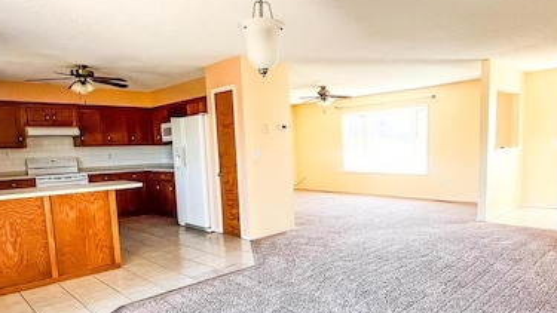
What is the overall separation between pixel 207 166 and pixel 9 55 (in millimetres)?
2555

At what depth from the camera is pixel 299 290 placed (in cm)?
327

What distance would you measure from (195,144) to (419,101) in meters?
4.76

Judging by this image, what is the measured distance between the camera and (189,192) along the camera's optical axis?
20.0 feet

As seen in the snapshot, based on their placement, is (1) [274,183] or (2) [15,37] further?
(1) [274,183]

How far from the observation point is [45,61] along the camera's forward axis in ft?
17.3

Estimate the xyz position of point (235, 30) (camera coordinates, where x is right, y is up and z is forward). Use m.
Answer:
(-0.39, 1.19, 4.00)

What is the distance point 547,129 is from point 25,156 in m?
8.70

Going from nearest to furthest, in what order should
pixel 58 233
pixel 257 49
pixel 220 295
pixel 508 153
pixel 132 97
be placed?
1. pixel 257 49
2. pixel 220 295
3. pixel 58 233
4. pixel 508 153
5. pixel 132 97

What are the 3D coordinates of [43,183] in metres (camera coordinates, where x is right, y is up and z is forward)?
(-3.61, -0.45, 6.43)

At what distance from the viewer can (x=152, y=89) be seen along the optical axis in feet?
25.7

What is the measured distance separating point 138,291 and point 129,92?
523 cm

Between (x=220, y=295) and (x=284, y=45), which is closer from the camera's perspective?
(x=220, y=295)

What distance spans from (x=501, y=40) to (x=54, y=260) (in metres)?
5.25

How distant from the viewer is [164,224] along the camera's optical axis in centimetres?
652

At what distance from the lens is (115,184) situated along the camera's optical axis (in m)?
4.22

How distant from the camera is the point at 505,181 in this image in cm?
619

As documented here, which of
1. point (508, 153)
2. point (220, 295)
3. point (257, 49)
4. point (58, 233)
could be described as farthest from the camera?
point (508, 153)

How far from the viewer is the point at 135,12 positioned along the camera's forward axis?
3.49m

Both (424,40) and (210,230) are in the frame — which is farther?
(210,230)

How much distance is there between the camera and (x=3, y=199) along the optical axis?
11.7 feet

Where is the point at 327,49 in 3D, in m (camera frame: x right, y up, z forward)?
(0.60, 1.24, 4.77)

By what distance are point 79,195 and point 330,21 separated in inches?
115
